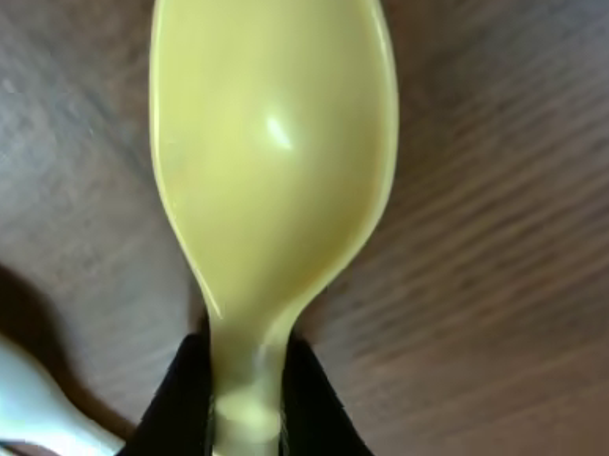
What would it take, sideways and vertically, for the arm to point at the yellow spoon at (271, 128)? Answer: Right by 0.004 metres; up by 0.047 metres.
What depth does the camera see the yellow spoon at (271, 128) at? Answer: 0.072 metres.
